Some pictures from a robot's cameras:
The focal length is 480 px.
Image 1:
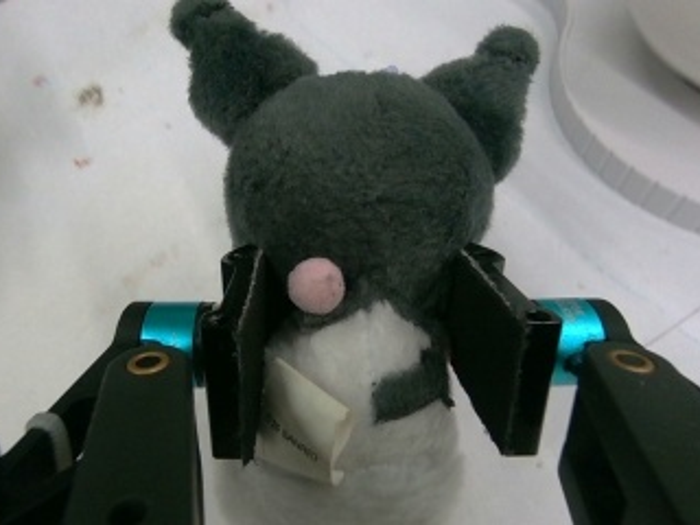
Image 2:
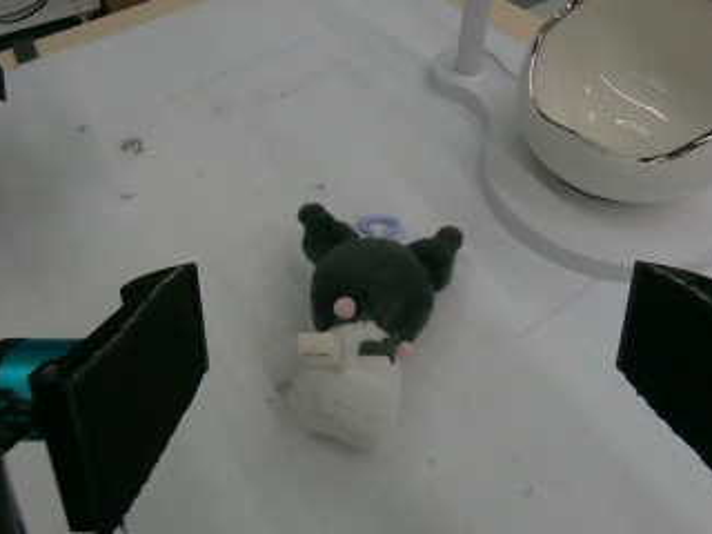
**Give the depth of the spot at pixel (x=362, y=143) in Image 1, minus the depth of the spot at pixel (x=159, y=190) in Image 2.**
-25.1 cm

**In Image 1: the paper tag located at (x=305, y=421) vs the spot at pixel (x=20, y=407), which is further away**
The spot at pixel (x=20, y=407)

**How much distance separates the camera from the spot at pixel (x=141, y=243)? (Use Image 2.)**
~31.1 cm

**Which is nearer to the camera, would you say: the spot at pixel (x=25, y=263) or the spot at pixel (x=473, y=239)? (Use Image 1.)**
The spot at pixel (x=473, y=239)

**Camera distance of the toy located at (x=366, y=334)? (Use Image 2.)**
~20.8 cm

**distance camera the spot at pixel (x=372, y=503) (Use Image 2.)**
~21.6 cm

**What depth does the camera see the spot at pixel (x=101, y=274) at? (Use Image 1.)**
~21.7 cm

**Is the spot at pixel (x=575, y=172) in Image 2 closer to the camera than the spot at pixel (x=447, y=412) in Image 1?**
No

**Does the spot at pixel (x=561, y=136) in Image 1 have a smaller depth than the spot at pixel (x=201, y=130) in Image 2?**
Yes

